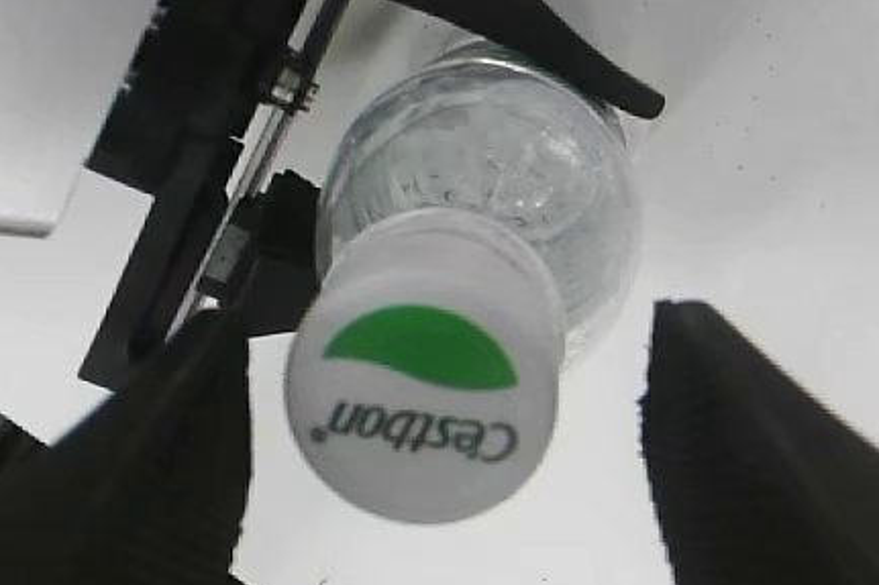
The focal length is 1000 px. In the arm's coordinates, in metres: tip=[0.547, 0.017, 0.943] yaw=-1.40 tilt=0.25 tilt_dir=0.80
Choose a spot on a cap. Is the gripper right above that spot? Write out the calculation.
Cap: pixel (425, 369)
Spot straight below the gripper: (450, 379)
Gap right in the image ≈ -0.001 m
Gap up in the image ≈ 0.006 m
Image right, in the arm's axes = (cos(yaw), sin(yaw)) = (cos(-1.40), sin(-1.40)) = (0.170, -0.985)
Image up, in the arm's axes = (-sin(yaw), cos(yaw)) = (0.985, 0.170)
Move = gap right × image right + gap up × image up = -0.001 × (0.170, -0.985) + 0.006 × (0.985, 0.170) = (0.006, 0.002) m
New position = tip + move = (0.547, 0.017) + (0.006, 0.002) = (0.553, 0.019) m
Distance to move = √(0.006² + 0.002²) = 0.006 m
Lined up (within 0.02 m)? 0.006 < 0.02, so yes
